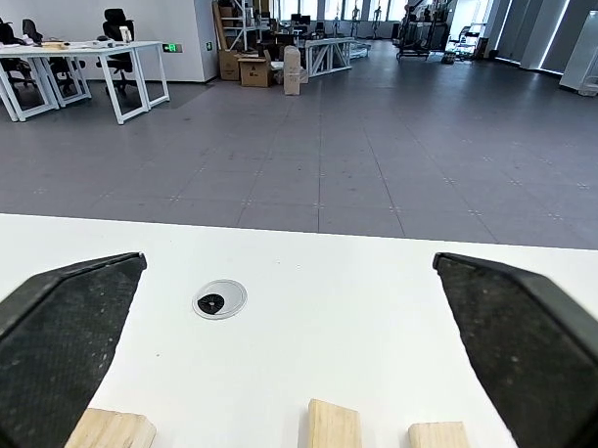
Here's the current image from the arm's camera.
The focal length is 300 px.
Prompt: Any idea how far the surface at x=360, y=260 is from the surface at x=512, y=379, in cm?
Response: 31.3 centimeters.

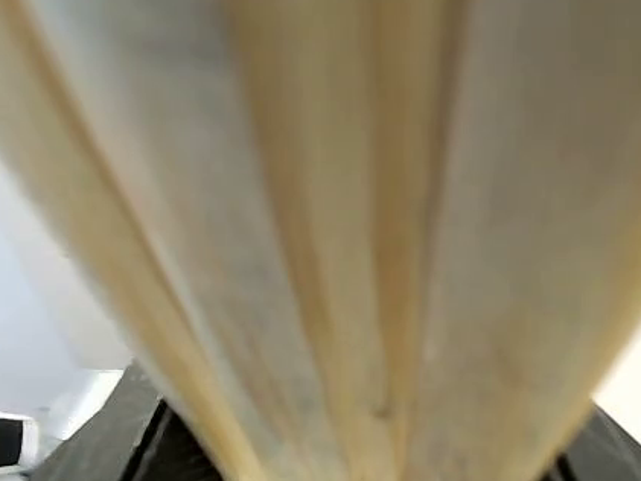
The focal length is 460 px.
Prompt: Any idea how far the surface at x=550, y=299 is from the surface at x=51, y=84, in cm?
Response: 5.8 centimeters.

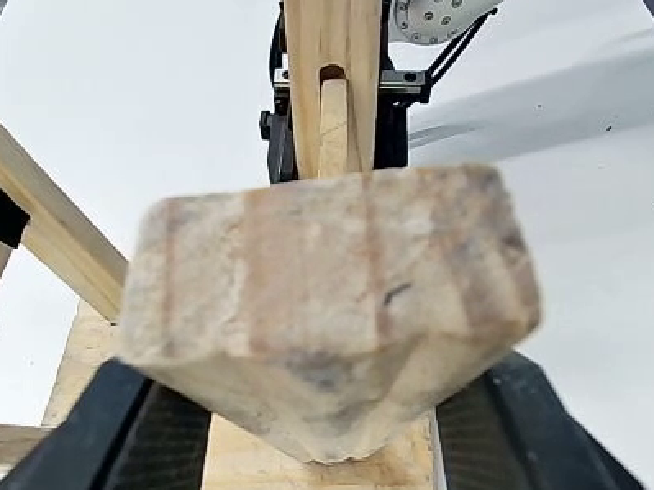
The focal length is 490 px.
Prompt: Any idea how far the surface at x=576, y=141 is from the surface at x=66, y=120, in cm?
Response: 45.8 centimeters.

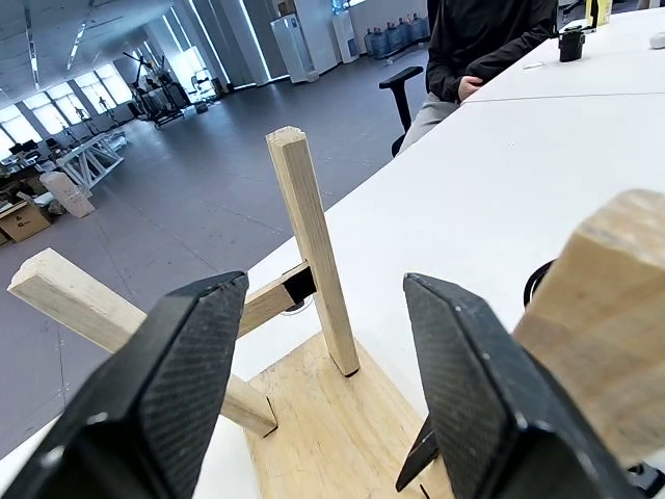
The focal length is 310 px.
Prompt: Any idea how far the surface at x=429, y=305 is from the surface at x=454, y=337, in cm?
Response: 1.6 centimeters.

